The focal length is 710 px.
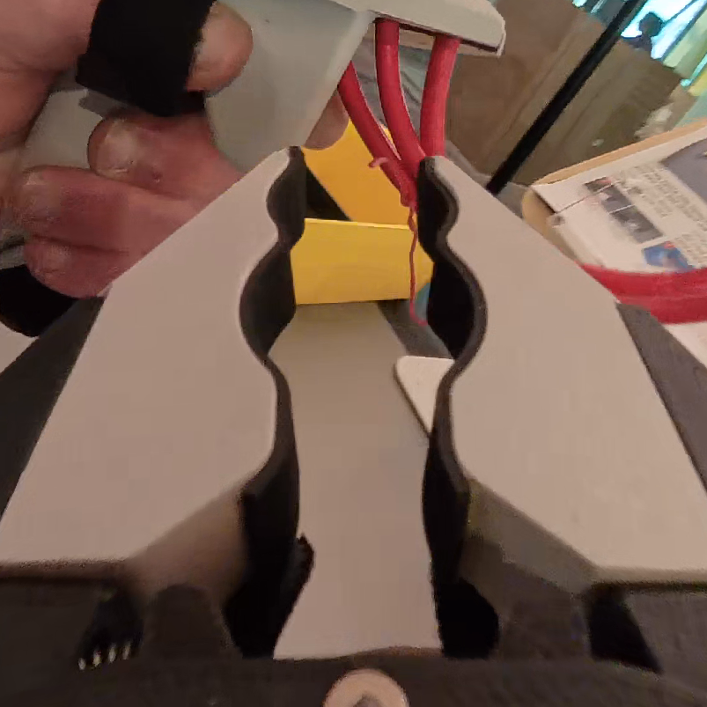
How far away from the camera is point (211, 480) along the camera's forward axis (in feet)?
0.241

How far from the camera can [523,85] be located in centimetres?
339.9

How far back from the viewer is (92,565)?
68 mm

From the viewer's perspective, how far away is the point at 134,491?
0.073 meters

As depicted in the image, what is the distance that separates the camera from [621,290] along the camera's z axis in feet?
0.472

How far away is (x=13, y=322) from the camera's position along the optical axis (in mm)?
201

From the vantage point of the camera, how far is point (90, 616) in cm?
6.4

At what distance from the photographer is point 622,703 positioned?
5.6 centimetres

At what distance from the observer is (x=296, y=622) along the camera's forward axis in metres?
0.401
